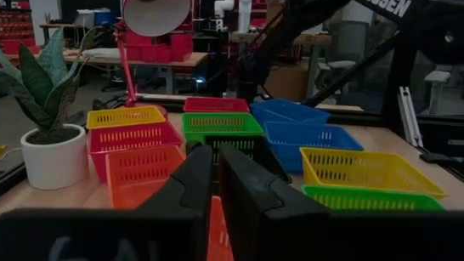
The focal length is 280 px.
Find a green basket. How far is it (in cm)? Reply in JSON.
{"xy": [340, 198], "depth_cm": 34.3}
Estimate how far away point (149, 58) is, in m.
1.997
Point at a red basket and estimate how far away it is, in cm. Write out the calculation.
Position in the image: (196, 104)
Opposite edges: (184, 104), (246, 104)
Apparent span = 246 − 184 = 62 px
Physical span ≈ 16.5 cm
Depth = focal length × physical span / apparent span = 280 × 16.5 / 62 = 74.5 cm
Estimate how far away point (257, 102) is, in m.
0.773
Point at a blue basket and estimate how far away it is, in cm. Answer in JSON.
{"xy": [291, 136], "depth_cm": 63.6}
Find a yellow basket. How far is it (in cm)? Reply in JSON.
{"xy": [336, 167], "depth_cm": 45.3}
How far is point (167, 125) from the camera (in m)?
0.572
